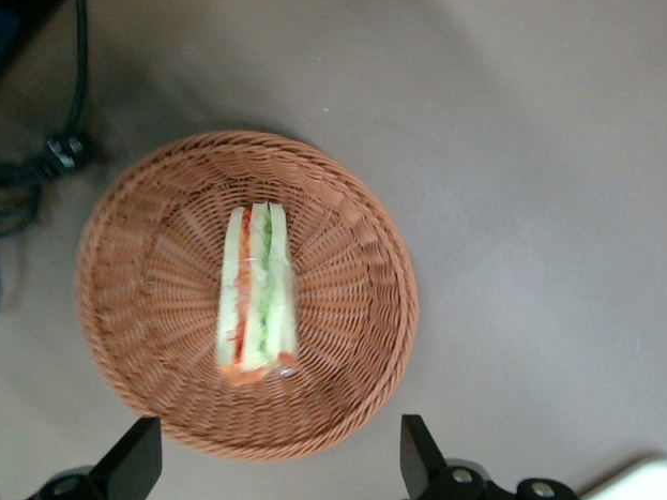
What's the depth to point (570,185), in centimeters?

approximately 36.6 centimeters

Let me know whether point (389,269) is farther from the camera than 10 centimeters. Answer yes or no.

yes

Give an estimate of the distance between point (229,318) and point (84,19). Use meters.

approximately 0.294 meters

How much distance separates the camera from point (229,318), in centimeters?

approximately 29.2 centimeters

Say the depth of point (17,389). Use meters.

approximately 0.447 meters

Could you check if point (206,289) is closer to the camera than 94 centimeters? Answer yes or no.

yes

